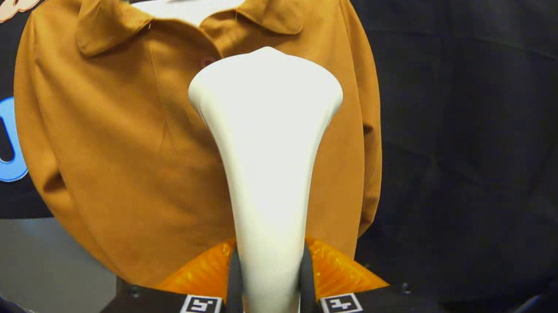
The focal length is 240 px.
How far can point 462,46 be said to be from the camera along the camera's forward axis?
43.1cm

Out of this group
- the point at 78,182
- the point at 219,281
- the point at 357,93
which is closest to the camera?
the point at 219,281

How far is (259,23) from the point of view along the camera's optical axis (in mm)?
196

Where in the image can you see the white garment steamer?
[267,155]

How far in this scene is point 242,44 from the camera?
7.96 inches

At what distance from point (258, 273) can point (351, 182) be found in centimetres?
21.7

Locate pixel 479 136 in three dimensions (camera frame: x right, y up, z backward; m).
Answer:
(0.533, 0.043, -0.472)

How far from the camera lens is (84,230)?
18.8cm

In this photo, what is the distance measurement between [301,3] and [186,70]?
150 mm

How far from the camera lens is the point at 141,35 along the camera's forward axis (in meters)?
0.162

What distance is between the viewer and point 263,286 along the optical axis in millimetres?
106

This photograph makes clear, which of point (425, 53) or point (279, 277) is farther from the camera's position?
point (425, 53)

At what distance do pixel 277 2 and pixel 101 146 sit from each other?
23.6cm

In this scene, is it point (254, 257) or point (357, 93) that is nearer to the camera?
point (254, 257)

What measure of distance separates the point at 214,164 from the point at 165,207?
0.237 feet

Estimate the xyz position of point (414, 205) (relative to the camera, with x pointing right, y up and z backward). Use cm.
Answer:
(44.0, -19.4, -68.4)

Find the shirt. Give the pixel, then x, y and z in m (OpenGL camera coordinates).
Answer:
[128,140], at (-0.135, 0.014, -0.185)

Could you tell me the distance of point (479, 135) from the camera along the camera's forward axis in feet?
1.548

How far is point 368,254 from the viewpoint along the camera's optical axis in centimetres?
89.2
